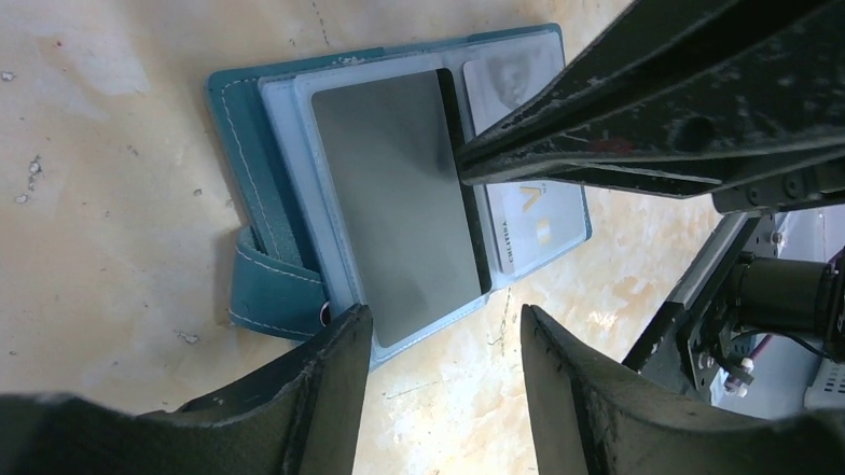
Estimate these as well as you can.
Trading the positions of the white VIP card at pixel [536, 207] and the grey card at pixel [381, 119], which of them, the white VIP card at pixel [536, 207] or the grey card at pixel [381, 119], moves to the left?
The white VIP card.
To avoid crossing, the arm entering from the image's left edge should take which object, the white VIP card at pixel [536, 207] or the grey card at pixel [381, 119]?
The grey card.
